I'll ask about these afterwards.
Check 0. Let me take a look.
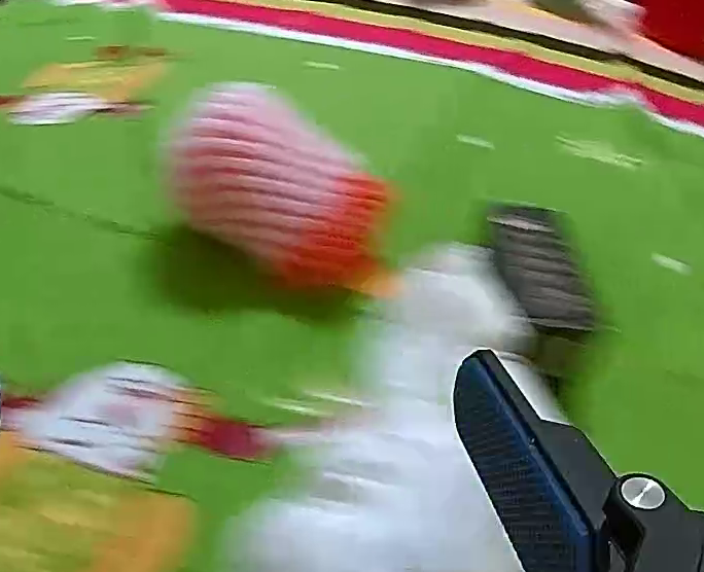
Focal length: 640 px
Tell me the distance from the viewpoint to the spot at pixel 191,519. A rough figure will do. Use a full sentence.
In this image, the depth of the spot at pixel 191,519 is roughly 8 in.
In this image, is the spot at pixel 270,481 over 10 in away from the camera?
No.
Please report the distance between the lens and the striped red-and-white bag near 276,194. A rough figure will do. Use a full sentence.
In camera coordinates, the striped red-and-white bag near 276,194 has a depth of 10 in.
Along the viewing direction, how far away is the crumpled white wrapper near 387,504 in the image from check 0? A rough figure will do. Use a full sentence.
From where the picture was taken, the crumpled white wrapper near 387,504 in the image from check 0 is about 6 in away.
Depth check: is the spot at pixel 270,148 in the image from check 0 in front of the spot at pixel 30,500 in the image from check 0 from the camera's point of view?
No.
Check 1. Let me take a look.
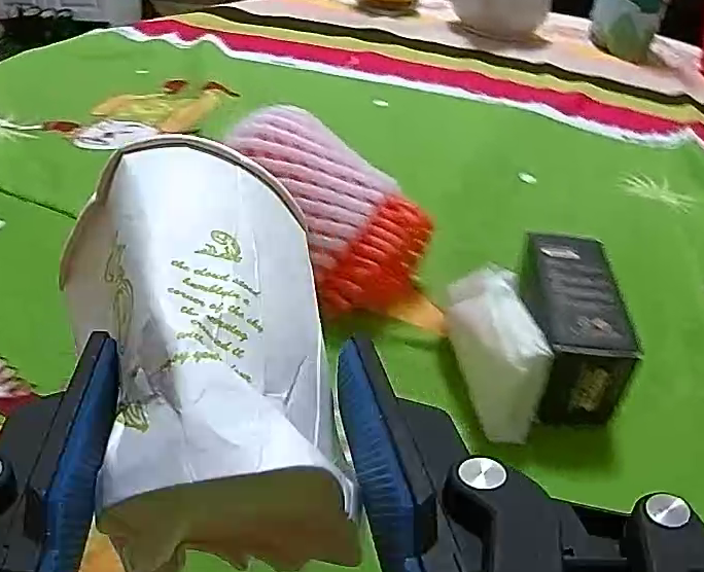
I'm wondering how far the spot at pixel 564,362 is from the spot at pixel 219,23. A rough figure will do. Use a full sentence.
The distance of the spot at pixel 219,23 from the spot at pixel 564,362 is about 23 in.
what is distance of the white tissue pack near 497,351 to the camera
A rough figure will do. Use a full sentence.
The white tissue pack near 497,351 appears at a camera distance of 9 in.
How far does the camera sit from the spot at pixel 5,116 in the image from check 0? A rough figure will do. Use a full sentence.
Seen from the camera, the spot at pixel 5,116 in the image from check 0 lies at a depth of 14 in.
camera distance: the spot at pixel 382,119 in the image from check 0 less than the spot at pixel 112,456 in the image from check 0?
No.
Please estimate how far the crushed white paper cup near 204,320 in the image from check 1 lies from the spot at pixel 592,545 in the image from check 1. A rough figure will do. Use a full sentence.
In the real scene, the crushed white paper cup near 204,320 in the image from check 1 and the spot at pixel 592,545 in the image from check 1 are separated by 3 in, point to point.
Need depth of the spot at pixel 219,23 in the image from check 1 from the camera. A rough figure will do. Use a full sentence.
The camera sees the spot at pixel 219,23 in the image from check 1 at a depth of 26 in.
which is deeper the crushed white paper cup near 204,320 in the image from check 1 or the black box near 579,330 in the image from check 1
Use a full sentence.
Looking at the crushed white paper cup near 204,320 in the image from check 1 and the black box near 579,330 in the image from check 1, the one further back is the black box.
